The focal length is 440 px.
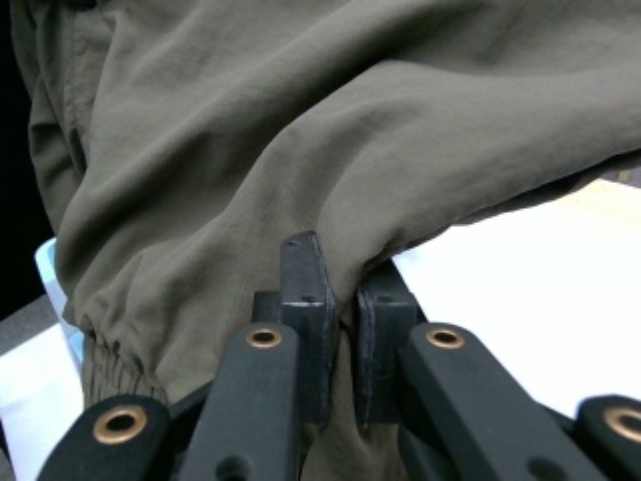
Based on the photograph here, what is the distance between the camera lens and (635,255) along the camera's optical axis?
37.2 cm

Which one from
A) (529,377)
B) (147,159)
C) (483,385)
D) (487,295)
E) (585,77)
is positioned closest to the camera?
(483,385)

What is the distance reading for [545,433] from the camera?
0.172ft

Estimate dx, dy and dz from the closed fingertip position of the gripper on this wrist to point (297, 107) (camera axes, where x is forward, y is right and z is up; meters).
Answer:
(0.004, -0.008, 0.042)

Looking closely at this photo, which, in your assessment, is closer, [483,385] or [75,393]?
[483,385]

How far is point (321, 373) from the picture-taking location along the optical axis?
78 mm

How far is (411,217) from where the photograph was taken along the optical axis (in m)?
0.084

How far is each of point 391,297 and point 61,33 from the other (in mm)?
205

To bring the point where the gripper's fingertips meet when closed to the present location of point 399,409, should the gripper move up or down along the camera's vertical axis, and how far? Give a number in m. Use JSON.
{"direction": "down", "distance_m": 0.023}

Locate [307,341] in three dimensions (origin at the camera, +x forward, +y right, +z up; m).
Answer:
(0.077, -0.002, -0.018)

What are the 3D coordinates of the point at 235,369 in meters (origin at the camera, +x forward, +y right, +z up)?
(0.061, -0.012, -0.018)

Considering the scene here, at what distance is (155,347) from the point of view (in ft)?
0.400

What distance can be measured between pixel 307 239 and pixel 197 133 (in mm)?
53

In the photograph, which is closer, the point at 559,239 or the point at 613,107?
the point at 613,107

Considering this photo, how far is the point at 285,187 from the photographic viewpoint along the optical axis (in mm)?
104

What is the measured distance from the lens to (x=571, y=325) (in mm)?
331

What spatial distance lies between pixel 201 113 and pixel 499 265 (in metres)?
0.332

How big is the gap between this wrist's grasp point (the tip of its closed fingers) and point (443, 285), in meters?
0.293

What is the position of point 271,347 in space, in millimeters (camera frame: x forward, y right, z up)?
(66, -8, -16)

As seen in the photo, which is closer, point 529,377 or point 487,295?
point 529,377

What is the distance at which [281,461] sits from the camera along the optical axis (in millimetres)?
46

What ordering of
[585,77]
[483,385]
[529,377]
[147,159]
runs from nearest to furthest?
1. [483,385]
2. [585,77]
3. [147,159]
4. [529,377]

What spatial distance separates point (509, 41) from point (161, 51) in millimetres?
119

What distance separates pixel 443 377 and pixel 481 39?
0.247 ft

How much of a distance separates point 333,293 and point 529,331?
0.295 metres

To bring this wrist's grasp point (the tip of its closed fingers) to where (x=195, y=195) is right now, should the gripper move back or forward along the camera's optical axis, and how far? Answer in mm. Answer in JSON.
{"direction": "forward", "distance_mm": 26}

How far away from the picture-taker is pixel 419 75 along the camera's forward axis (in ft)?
0.320
